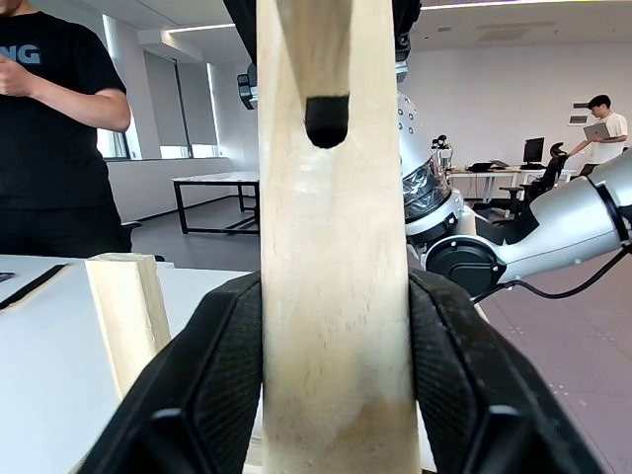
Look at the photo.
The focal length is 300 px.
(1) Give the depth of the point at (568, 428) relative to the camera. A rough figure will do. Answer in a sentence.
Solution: The distance between the lens and the point at (568, 428) is 5 cm.
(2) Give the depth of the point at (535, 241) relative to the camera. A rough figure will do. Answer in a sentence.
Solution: The distance between the lens and the point at (535, 241) is 29 cm.
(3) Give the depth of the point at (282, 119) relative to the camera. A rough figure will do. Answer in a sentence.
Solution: The distance between the lens and the point at (282, 119) is 8 cm.
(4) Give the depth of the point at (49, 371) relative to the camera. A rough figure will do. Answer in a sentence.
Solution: The distance between the lens and the point at (49, 371) is 42 cm.
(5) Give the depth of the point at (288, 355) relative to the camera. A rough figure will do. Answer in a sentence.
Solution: The distance between the lens and the point at (288, 355) is 8 cm.
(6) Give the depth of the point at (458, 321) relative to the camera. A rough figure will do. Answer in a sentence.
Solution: The distance between the lens and the point at (458, 321) is 6 cm.
